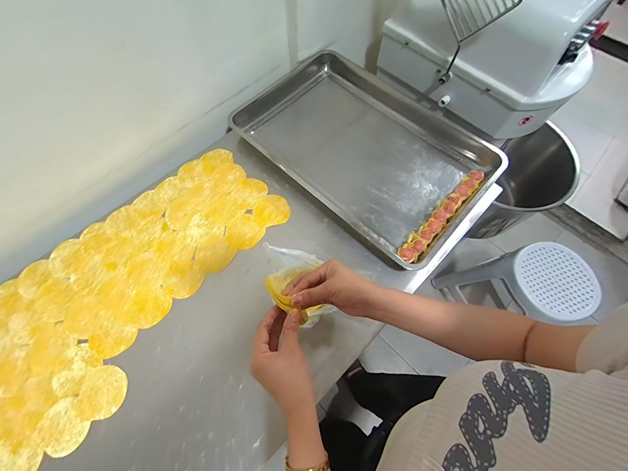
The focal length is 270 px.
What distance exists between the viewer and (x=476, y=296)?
135.2cm

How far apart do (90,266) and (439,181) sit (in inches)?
31.84

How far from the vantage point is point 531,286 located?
0.911 metres

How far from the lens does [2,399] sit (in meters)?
0.474

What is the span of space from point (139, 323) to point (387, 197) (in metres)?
0.591

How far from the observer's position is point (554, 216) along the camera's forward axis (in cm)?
146.9

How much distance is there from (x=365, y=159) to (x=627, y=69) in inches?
89.58

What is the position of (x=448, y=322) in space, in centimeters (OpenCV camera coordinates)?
(17.8, 11.5, 36.2)

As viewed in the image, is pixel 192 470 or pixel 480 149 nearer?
pixel 192 470

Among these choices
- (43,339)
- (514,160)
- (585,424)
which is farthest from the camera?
(514,160)

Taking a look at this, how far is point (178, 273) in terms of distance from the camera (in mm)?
571

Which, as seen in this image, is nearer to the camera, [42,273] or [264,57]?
[42,273]

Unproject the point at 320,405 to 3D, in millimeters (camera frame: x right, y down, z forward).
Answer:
(28, 719, 1159)

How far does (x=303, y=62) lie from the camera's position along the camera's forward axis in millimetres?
774

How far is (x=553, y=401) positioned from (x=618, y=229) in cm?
175.1

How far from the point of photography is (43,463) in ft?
1.463

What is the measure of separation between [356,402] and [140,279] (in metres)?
0.932

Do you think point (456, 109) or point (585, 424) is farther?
point (456, 109)

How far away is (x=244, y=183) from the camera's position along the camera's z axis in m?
0.663

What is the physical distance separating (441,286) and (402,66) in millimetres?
984

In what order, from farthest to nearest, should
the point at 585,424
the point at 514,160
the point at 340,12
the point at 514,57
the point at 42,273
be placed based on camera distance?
the point at 514,160 → the point at 340,12 → the point at 514,57 → the point at 42,273 → the point at 585,424

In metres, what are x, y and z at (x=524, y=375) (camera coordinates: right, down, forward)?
(0.161, 0.107, 0.209)

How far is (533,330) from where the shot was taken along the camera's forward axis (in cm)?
33.8
